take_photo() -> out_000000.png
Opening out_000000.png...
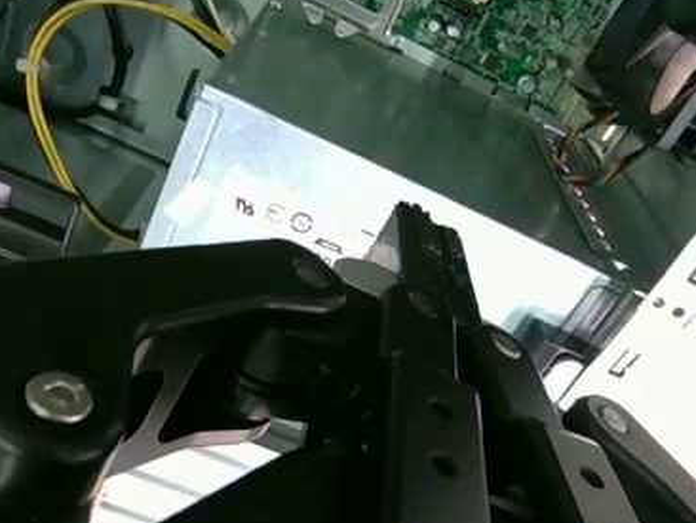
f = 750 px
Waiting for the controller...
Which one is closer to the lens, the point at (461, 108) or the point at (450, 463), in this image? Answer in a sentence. Of the two, the point at (461, 108) and the point at (450, 463), the one nearest the camera is the point at (450, 463).
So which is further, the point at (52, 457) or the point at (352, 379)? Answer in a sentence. Out of the point at (52, 457) and the point at (352, 379), the one further from the camera is the point at (352, 379).
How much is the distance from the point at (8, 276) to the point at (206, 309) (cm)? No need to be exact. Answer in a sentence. As the crow flies, the point at (8, 276) to the point at (206, 309) is 2 cm.
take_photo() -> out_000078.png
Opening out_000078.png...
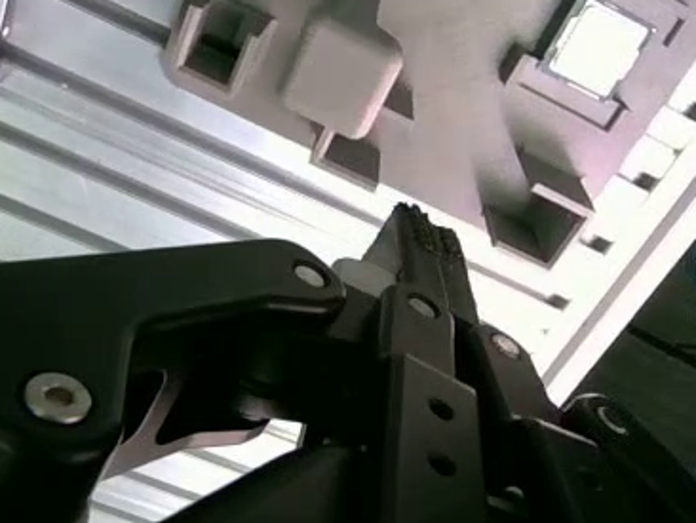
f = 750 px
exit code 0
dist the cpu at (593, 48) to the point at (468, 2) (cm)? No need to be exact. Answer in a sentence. The real-world distance between the cpu at (593, 48) and the point at (468, 2) is approximately 6 cm.
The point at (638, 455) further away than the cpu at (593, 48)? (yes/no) No
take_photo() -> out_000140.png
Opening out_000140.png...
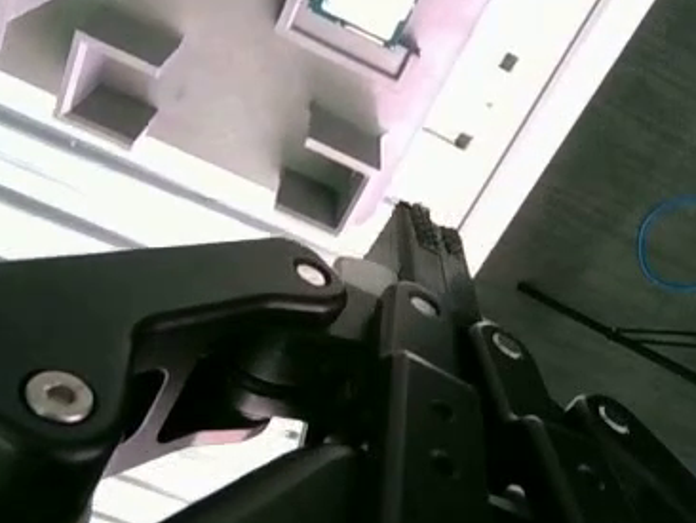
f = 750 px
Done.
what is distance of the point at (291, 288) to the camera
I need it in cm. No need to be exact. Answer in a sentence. The point at (291, 288) has a depth from the camera of 11 cm.
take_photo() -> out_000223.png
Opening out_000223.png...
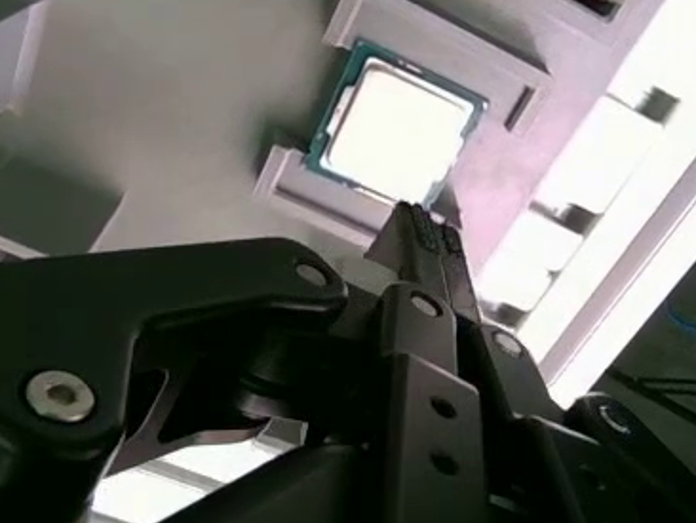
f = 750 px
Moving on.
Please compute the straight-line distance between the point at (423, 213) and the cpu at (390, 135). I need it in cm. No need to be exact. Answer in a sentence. Between the point at (423, 213) and the cpu at (390, 135), the distance is 3 cm.
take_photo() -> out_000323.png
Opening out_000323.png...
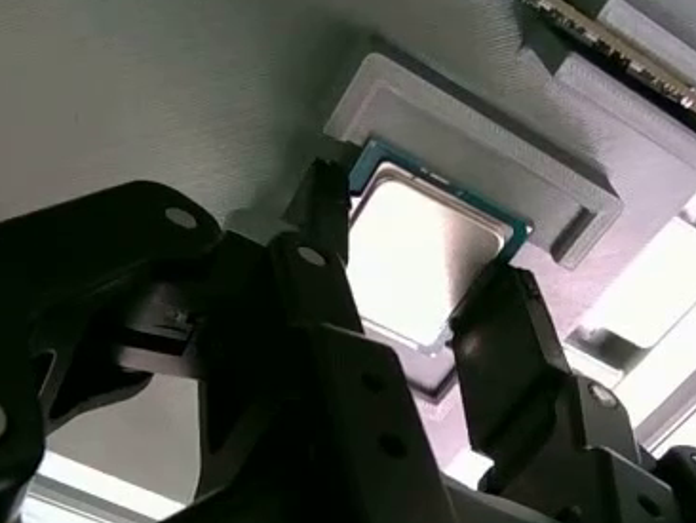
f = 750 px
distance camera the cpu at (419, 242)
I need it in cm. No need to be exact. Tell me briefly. The camera depth at the cpu at (419, 242) is 15 cm.
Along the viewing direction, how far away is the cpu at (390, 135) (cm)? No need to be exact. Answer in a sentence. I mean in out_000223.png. The camera sees the cpu at (390, 135) at a depth of 20 cm.
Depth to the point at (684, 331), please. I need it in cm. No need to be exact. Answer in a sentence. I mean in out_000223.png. From the lens, the point at (684, 331) is about 128 cm away.
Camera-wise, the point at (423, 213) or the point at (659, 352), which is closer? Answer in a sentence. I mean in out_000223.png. Looking at the point at (423, 213) and the point at (659, 352), the camera sits closer to the point at (423, 213).
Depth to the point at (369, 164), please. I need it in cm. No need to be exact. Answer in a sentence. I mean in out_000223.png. The picture puts the point at (369, 164) at a depth of 20 cm.
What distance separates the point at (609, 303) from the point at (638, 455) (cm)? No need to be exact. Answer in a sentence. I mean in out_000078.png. The actual distance between the point at (609, 303) and the point at (638, 455) is close to 32 cm.
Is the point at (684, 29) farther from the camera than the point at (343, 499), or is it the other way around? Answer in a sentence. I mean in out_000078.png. Of the point at (684, 29) and the point at (343, 499), the one farther from the camera is the point at (684, 29).
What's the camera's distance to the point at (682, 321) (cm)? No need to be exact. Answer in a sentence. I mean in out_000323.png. The point at (682, 321) has a depth from the camera of 18 cm.
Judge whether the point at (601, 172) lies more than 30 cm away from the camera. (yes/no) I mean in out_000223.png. No
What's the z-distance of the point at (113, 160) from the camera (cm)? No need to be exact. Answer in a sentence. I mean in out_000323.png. Relative to the camera, the point at (113, 160) sits at a depth of 16 cm.
